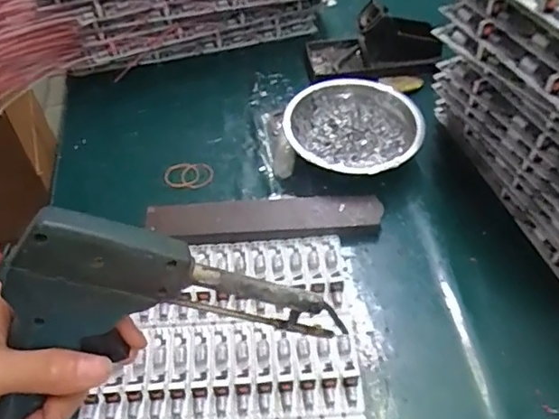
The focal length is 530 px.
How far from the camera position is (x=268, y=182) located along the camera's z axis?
1.634 ft

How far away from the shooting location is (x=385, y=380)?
1.240 feet

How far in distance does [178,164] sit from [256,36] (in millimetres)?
216

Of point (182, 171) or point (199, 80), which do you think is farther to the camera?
point (199, 80)

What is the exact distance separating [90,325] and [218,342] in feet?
0.433

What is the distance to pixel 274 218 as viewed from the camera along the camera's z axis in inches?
18.25

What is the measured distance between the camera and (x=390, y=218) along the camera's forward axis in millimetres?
462

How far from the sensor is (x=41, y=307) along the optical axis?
273mm

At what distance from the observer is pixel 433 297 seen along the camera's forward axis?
1.349ft

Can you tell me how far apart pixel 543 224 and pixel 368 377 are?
0.622 feet

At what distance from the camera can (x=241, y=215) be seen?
1.525ft

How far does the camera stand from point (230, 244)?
45.3 centimetres

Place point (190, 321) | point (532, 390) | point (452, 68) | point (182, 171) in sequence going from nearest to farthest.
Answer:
point (532, 390) < point (190, 321) < point (452, 68) < point (182, 171)

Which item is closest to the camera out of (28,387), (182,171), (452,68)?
(28,387)

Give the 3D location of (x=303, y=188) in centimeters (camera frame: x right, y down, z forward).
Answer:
(2.3, -2.0, 49.0)

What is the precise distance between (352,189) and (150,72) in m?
0.304

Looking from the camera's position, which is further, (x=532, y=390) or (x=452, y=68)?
(x=452, y=68)

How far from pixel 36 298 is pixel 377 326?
0.242 metres

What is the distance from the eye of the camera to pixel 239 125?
22.02 inches

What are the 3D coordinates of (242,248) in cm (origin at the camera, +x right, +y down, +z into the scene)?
(-3.2, 3.3, 45.2)

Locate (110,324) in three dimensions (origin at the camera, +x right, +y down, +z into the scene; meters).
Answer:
(-0.092, 0.063, 0.289)

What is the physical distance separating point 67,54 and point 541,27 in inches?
19.02

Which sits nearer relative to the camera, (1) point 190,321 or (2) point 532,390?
(2) point 532,390
